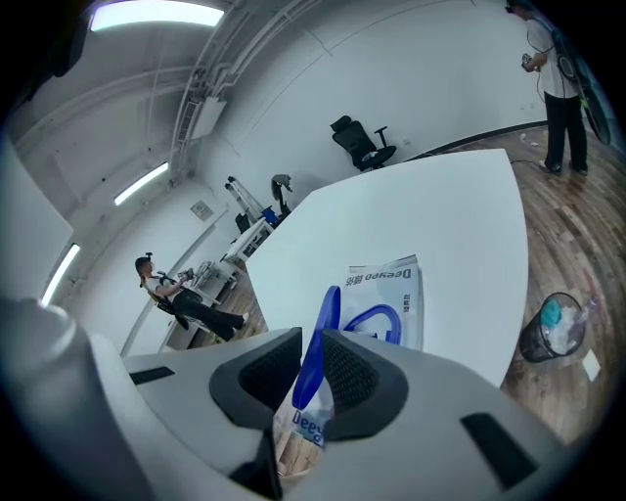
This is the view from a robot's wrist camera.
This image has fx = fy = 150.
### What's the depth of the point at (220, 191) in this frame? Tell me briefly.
Roughly 11.4 ft.

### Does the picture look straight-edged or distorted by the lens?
It is strongly distorted by a fisheye lens, with dark corners around the view.

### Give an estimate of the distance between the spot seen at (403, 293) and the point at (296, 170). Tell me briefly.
Looks like 9.7 ft.

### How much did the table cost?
The photo can't tell that.

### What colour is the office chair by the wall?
The office chair is black.

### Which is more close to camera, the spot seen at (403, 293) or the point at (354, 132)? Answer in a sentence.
It's the spot seen at (403, 293).

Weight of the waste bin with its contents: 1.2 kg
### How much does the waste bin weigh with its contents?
The waste bin weighs 1.2 kg with its contents.

